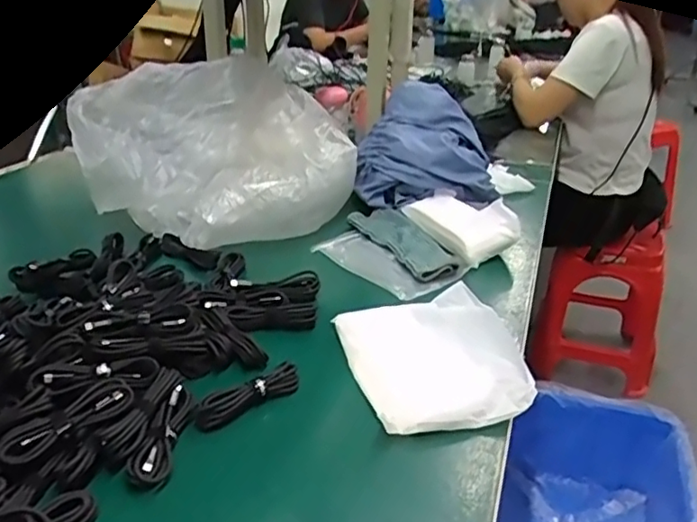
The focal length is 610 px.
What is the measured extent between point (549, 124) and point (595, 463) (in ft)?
2.687

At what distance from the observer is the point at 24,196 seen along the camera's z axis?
7.722ft

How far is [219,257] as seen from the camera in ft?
2.775

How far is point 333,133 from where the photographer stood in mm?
924

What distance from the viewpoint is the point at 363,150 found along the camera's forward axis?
1022 mm

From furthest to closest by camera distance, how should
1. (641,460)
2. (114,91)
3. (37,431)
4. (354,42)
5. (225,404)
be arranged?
(354,42) → (641,460) → (114,91) → (225,404) → (37,431)

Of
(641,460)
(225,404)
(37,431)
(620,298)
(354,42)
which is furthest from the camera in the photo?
(354,42)

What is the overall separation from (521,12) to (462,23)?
589mm

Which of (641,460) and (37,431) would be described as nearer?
(37,431)

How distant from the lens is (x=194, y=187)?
0.959 m

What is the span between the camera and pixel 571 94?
1.292 metres

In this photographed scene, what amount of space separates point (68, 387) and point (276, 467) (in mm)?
212

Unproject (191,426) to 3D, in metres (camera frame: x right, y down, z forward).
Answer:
(-0.147, 0.155, 0.569)

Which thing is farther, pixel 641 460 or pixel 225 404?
pixel 641 460

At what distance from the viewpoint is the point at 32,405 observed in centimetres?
53.3

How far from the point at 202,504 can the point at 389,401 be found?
7.53 inches

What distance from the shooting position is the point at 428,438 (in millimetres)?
556

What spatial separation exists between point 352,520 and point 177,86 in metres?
0.797

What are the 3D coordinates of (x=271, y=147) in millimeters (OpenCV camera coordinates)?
(-122, -181, 967)

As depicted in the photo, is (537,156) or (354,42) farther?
(354,42)

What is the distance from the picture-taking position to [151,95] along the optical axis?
992mm

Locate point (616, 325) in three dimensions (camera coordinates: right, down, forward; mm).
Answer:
(883, 212, 2004)

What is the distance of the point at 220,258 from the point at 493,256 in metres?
0.391
